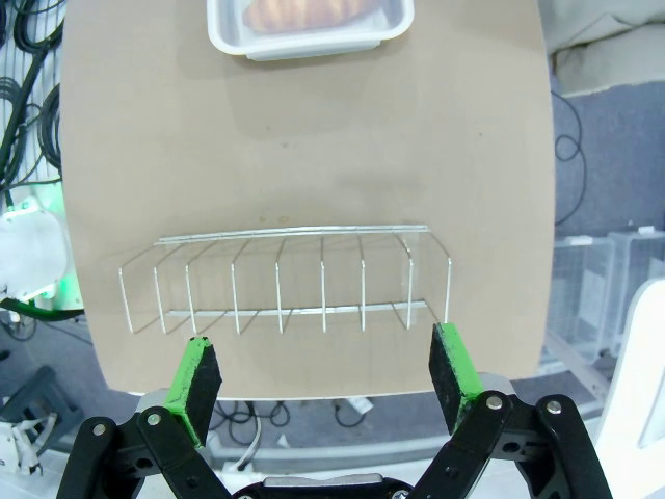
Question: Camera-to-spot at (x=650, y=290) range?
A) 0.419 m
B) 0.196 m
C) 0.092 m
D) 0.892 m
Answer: A) 0.419 m

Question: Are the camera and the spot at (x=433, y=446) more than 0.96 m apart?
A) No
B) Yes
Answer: B) Yes

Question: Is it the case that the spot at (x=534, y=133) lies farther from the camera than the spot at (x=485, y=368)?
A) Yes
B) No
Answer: B) No

